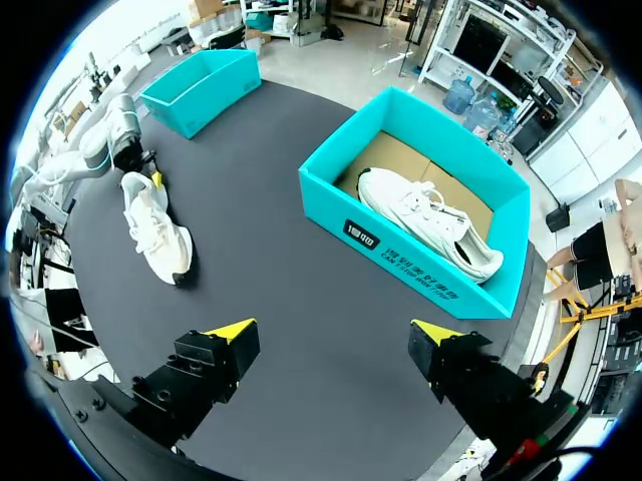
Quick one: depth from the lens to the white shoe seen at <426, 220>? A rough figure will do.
The camera is separated from the white shoe seen at <426, 220> by 29 cm.
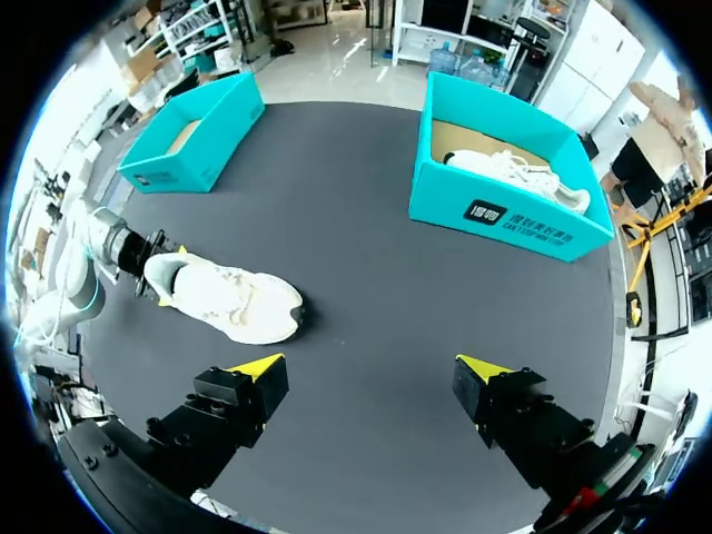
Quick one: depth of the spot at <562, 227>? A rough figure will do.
The camera is separated from the spot at <562, 227> by 27 cm.
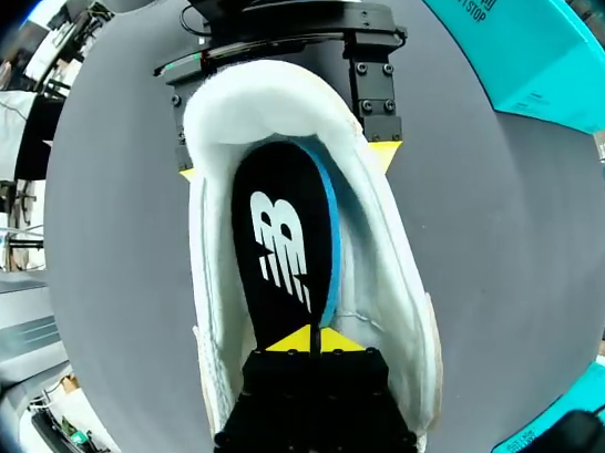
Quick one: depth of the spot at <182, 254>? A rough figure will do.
The camera is separated from the spot at <182, 254> by 17 cm.
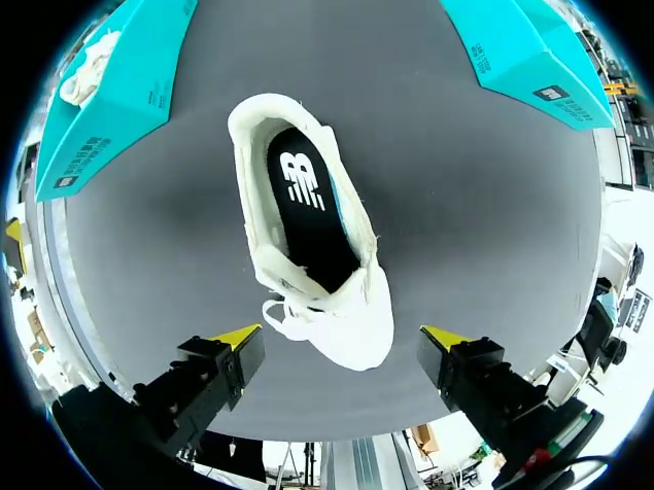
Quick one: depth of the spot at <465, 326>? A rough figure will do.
The camera is separated from the spot at <465, 326> by 27 cm.
